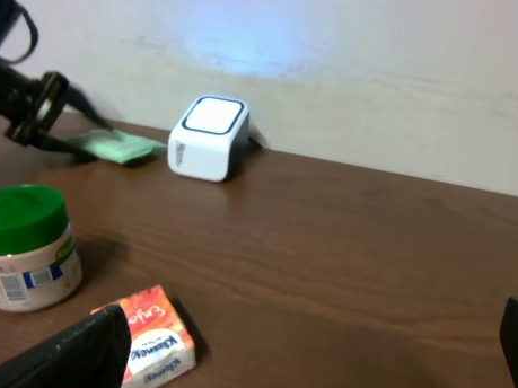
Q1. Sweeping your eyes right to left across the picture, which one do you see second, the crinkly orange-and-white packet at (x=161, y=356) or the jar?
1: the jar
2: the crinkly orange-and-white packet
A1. 1

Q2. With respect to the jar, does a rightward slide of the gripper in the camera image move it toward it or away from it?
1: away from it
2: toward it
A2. 1

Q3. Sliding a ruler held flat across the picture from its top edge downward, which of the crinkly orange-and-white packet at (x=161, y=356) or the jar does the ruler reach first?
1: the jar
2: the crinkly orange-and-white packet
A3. 1

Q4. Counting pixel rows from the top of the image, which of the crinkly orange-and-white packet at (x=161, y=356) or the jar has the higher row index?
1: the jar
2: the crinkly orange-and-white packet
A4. 2

